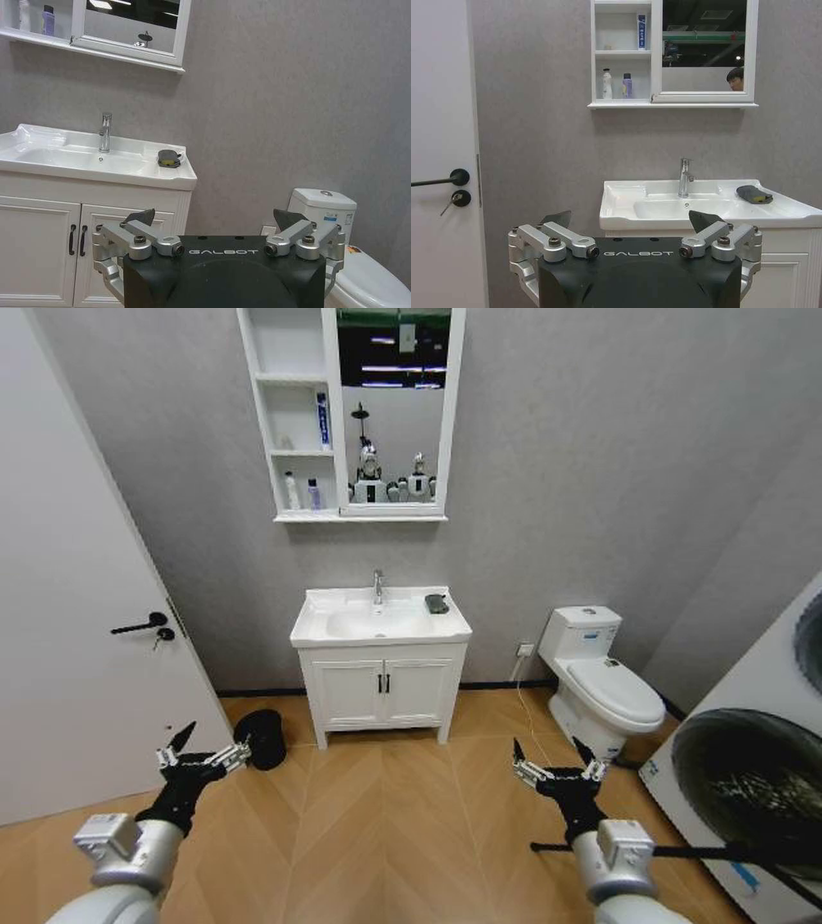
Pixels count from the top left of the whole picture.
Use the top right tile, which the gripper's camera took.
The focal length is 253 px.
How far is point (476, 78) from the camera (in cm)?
128.7
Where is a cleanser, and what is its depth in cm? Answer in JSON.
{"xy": [607, 84], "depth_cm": 120.8}
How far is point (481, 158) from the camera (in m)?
1.223
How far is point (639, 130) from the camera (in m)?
1.300
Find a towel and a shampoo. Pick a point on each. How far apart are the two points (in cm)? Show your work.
Towel: at (754, 194), depth ≈ 113.4 cm
Shampoo: at (628, 86), depth ≈ 119.1 cm
Difference across the image ≈ 75.8 cm
Depth difference = 119.1 − 113.4 = 5.7 cm
Total distance = √(difference across the image² + depth difference²) = √(75.8² + 5.7²) = 76.0 cm
